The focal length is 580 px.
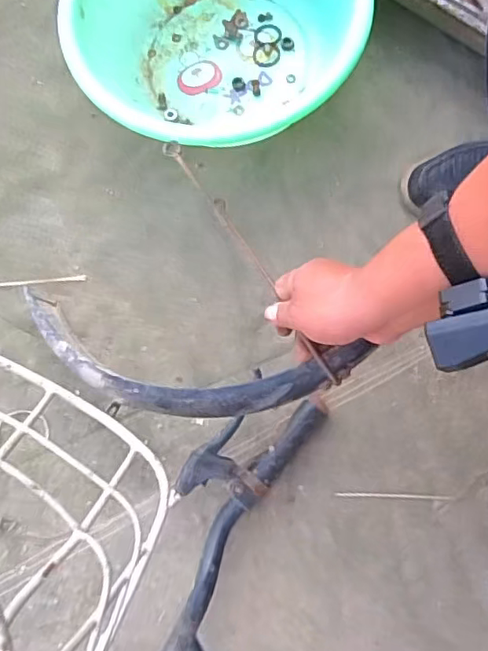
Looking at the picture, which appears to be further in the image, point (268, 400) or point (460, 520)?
point (460, 520)

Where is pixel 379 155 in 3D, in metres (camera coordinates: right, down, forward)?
(0.175, -0.220, 0.721)

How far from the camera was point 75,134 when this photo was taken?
737 mm

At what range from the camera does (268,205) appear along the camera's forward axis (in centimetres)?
70.6

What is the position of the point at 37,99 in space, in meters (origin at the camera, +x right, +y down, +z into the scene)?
(-0.268, -0.297, 0.746)

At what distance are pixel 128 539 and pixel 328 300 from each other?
387mm

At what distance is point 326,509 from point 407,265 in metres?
0.374

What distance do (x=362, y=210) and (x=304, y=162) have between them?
0.098 m

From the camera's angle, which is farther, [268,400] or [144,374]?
[144,374]

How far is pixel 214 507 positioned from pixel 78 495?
14.8 cm

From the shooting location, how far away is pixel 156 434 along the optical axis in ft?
2.268

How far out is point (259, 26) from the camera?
2.400ft

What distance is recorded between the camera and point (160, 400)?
55.6cm

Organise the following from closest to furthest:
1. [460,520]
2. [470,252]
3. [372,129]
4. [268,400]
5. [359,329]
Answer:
[470,252] < [359,329] < [268,400] < [460,520] < [372,129]

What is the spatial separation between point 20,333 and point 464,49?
2.174ft

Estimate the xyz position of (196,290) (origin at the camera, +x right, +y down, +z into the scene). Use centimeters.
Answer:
(-5.4, -4.5, 70.1)

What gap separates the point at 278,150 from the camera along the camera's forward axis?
2.401 ft

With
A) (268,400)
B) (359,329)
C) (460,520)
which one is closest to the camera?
(359,329)

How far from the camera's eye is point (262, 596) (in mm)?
654

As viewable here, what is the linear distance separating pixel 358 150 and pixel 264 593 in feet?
1.714

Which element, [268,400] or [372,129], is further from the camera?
[372,129]

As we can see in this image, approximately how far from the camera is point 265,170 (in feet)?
2.397

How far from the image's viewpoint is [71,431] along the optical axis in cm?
68.8
